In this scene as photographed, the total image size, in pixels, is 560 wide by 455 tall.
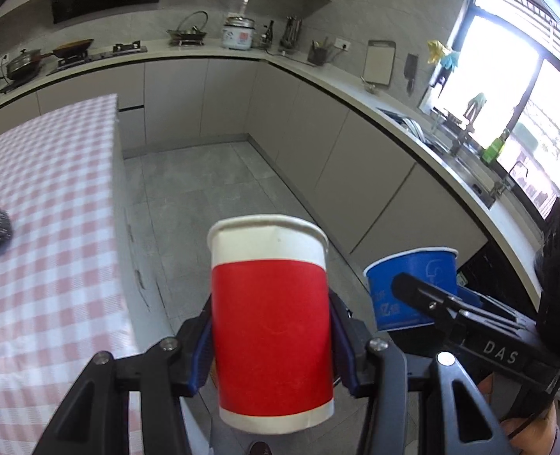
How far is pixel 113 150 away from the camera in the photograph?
0.26 meters

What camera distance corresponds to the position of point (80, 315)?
12.2 centimetres

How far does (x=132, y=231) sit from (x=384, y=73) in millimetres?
1706

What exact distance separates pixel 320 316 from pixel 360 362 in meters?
0.03

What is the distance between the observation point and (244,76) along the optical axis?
4.887 feet

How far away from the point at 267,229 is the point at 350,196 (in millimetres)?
1185

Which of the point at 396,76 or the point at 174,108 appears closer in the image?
the point at 396,76

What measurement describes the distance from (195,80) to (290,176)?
3.154 ft

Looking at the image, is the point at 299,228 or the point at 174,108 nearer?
the point at 299,228

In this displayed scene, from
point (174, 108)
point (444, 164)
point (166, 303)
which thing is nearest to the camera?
point (444, 164)

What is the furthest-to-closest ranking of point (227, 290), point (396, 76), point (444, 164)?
point (396, 76) > point (444, 164) > point (227, 290)

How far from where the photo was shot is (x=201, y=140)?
5.798 feet

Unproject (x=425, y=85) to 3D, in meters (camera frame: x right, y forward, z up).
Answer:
(0.920, 1.096, 0.897)

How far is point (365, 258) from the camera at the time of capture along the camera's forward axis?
1219 mm

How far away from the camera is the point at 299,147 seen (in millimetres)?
1440

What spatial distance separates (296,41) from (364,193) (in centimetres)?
173.0

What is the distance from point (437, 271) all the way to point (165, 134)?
72.92 inches

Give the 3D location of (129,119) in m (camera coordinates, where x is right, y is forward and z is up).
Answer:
(-1.021, 1.281, 0.762)

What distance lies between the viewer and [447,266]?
0.455 feet

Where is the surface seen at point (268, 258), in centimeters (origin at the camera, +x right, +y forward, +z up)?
(-0.4, 8.4, -1.1)

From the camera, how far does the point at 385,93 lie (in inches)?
52.85

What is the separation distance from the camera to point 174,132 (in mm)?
1572
